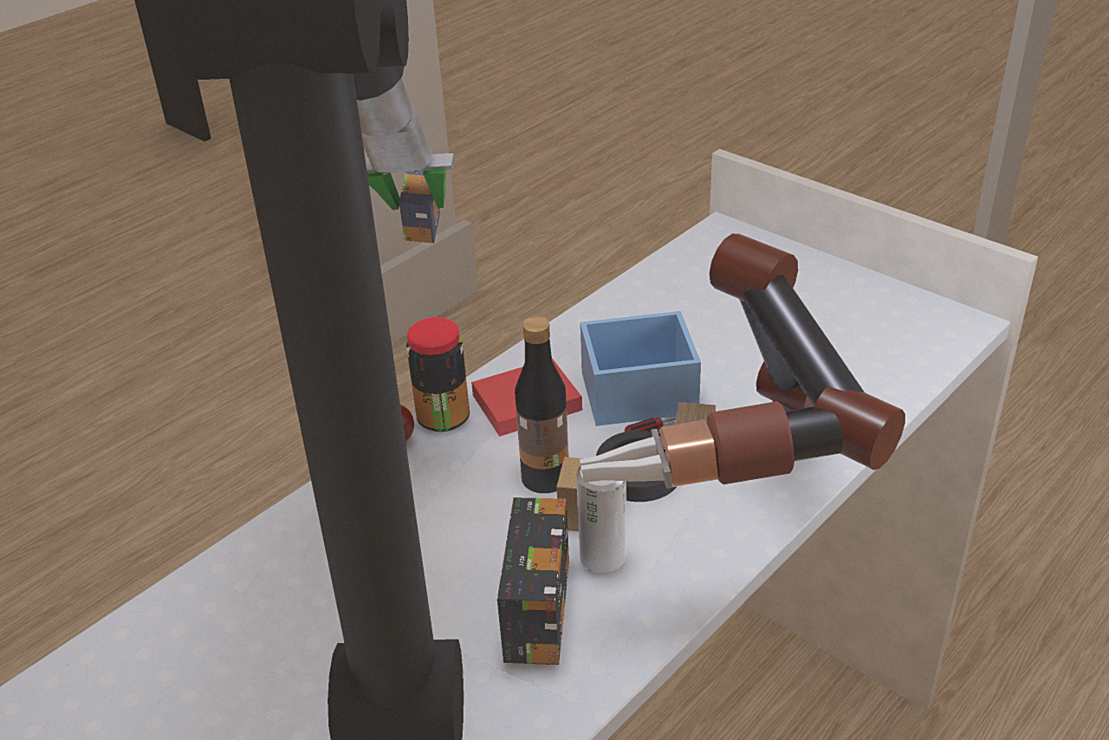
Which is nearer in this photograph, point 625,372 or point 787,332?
point 787,332

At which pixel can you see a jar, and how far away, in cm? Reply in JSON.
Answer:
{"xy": [437, 373], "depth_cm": 149.6}

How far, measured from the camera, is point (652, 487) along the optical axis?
1427mm

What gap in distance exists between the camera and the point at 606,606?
130.9cm

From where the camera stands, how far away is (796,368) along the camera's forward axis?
1.198 metres

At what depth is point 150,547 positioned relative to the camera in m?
2.655

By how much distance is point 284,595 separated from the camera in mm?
1342

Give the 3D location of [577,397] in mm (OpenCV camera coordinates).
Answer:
(30, 36, 1566)

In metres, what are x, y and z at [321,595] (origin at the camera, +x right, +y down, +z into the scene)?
(-0.261, 0.253, 1.340)

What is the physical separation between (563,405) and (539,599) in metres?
0.279

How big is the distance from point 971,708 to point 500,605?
138.1cm

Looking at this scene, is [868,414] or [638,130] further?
[638,130]

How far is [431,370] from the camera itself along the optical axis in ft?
4.897

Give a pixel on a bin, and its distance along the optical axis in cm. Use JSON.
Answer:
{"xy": [639, 383], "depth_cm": 152.4}

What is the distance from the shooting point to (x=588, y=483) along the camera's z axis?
127.2cm

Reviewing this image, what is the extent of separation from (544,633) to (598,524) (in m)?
0.140

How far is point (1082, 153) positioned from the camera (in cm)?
394.6

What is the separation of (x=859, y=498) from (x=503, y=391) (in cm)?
80.3

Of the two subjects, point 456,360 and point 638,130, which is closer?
point 456,360
